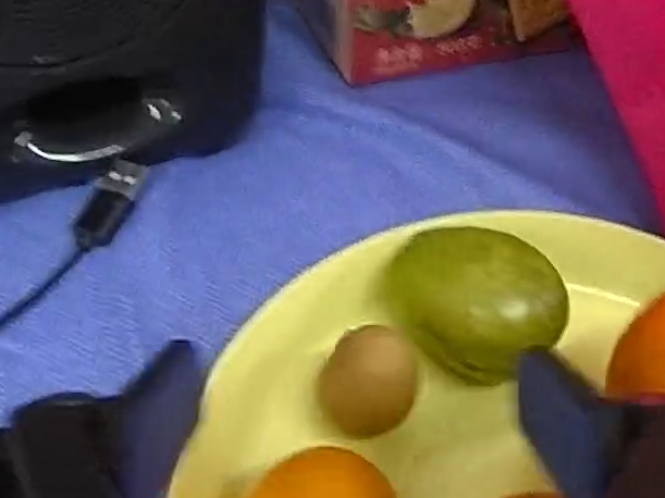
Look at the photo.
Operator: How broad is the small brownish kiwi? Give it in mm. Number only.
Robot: 23
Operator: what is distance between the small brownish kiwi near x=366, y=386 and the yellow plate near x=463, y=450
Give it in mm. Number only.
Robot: 32
